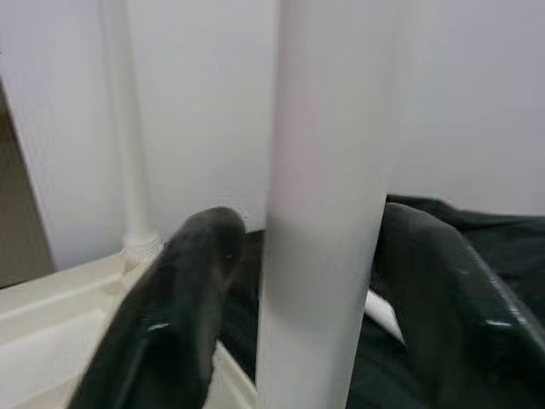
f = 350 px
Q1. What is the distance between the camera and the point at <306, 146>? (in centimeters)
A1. 8cm.

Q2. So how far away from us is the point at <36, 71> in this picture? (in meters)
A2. Approximately 0.37m.

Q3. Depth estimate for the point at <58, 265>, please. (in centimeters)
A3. The camera is 46cm from the point at <58, 265>.

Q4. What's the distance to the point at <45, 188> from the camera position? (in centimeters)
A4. Looks like 42cm.

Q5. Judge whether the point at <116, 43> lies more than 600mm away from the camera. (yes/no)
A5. no

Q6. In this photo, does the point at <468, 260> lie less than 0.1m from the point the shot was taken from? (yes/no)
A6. yes

